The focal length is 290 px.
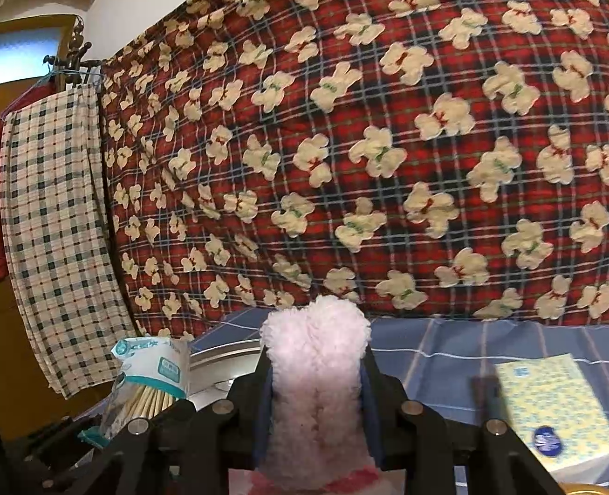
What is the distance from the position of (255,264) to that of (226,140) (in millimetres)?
245

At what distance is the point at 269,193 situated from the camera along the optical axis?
46.3cm

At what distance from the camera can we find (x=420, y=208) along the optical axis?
1.165 ft

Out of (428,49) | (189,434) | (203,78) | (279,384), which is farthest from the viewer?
(203,78)

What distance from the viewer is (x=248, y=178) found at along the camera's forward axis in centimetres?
47.4

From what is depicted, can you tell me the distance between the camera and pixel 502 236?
313mm

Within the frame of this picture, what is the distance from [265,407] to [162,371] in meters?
0.112

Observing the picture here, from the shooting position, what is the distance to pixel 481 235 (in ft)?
1.073

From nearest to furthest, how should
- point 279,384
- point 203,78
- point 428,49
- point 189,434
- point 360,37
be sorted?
point 189,434
point 279,384
point 428,49
point 360,37
point 203,78

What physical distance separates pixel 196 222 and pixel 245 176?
21.3 cm

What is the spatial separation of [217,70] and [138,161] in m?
0.377

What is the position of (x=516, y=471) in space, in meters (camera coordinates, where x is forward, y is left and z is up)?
(0.039, -0.053, -0.054)

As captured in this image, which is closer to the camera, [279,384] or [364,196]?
[279,384]

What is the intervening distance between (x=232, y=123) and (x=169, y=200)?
302mm

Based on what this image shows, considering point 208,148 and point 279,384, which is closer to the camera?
point 279,384

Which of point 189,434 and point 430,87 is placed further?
point 430,87

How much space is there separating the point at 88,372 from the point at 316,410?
989 millimetres

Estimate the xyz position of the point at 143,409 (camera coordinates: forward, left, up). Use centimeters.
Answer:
(12.5, 9.4, -8.9)

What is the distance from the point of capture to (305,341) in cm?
10.3

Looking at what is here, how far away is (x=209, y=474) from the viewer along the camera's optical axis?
4.6cm

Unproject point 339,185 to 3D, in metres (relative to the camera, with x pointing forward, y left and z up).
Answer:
(0.398, -0.049, 0.088)

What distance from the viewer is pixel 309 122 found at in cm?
39.5

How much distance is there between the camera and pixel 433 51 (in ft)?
0.943
